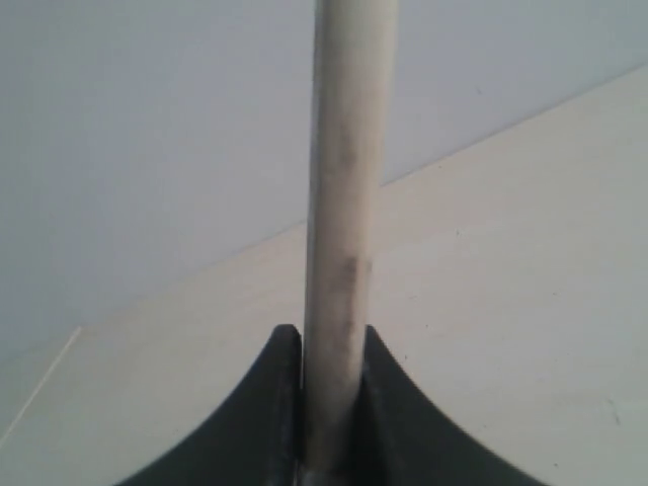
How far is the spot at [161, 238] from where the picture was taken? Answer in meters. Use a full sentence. Measured from the camera, the spot at [161, 238] is 0.579 m away.
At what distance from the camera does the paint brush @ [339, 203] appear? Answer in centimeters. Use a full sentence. The depth of the paint brush @ [339, 203] is 7.4 cm.
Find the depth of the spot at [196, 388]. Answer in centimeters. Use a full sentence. The spot at [196, 388] lies at roughly 42.3 cm from the camera.
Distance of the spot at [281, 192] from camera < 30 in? yes
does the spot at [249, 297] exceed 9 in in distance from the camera yes
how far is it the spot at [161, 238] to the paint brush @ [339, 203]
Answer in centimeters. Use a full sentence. The distance from the spot at [161, 238] to the paint brush @ [339, 203] is 53.9 cm.
